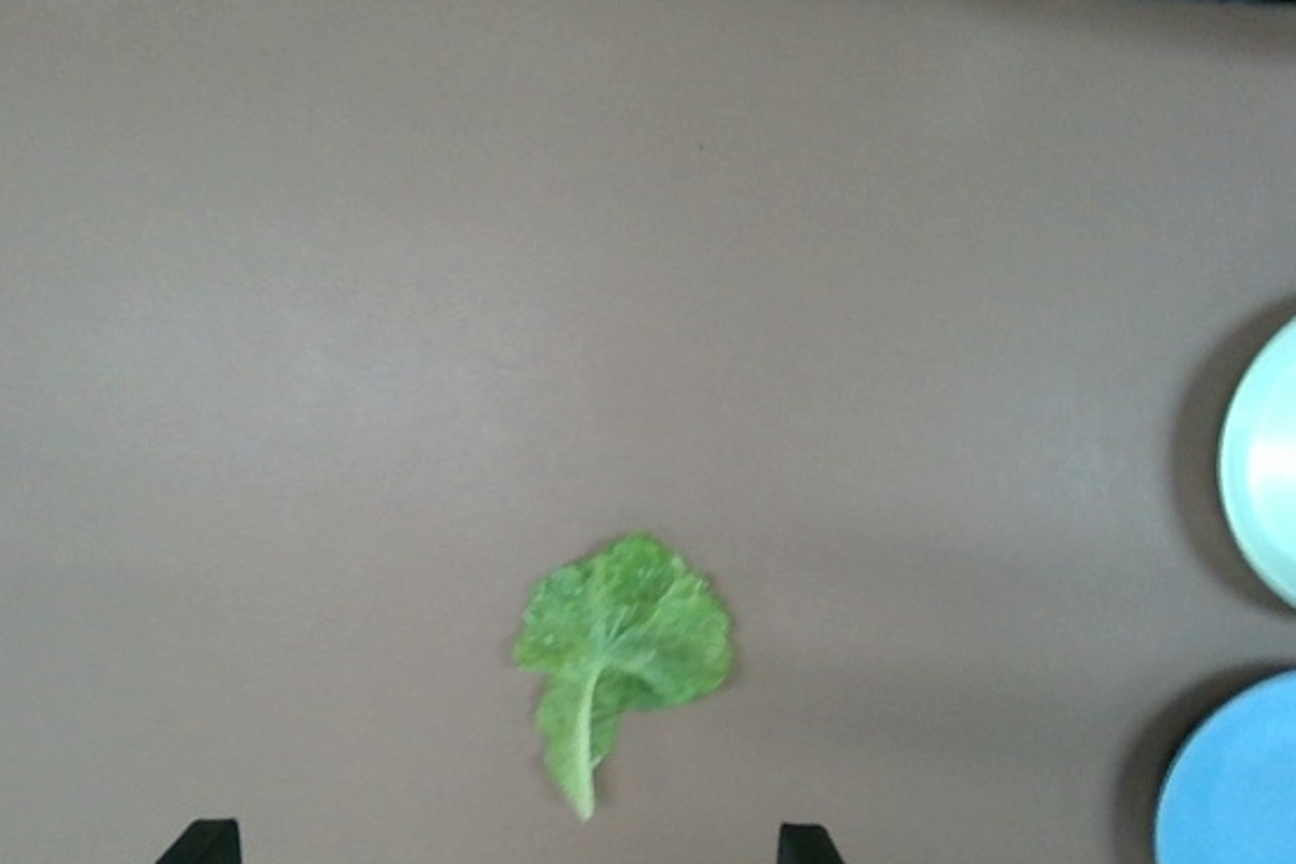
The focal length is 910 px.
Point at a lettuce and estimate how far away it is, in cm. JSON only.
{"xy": [623, 644], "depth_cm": 55.5}
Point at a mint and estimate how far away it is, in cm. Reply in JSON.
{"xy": [1276, 461], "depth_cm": 52.2}
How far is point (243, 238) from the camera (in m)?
0.57
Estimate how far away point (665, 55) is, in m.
0.55
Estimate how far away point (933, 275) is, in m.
0.54
